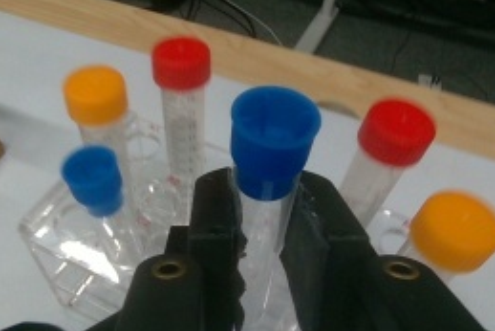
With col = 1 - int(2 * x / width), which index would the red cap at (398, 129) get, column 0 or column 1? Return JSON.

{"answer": "column 0"}

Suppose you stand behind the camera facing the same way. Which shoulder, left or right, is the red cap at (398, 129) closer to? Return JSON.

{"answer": "right"}

